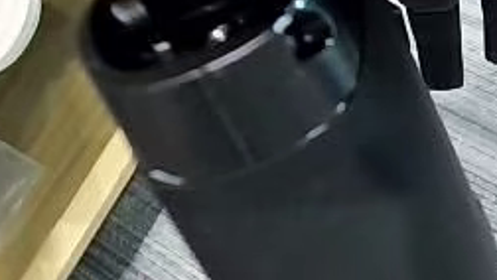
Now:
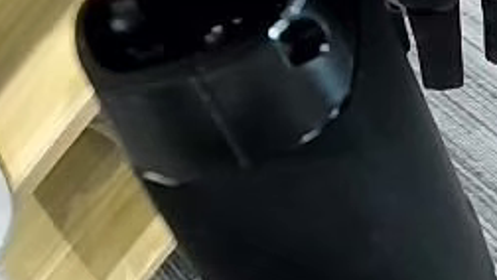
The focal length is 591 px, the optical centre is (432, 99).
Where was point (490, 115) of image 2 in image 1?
hidden
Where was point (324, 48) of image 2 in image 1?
on the gripper
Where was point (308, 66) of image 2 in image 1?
on the gripper
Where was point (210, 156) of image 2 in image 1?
on the gripper
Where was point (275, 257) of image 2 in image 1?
on the gripper
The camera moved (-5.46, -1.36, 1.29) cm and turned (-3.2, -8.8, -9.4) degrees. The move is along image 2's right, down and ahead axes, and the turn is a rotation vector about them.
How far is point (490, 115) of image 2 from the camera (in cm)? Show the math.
Same point in image 1: hidden, so can't triangulate
Depth: about 64.3 cm
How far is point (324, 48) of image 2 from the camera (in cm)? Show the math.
Same point in image 1: it moves with the camera, so can't triangulate
Depth: about 6.3 cm
